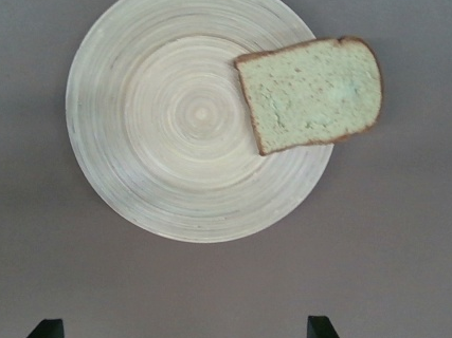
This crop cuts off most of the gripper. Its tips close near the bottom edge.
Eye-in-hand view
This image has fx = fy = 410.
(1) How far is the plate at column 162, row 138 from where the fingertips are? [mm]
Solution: 348 millimetres
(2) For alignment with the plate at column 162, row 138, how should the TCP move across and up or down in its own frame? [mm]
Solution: left by 52 millimetres, then up by 71 millimetres
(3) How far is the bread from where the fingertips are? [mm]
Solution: 323 millimetres
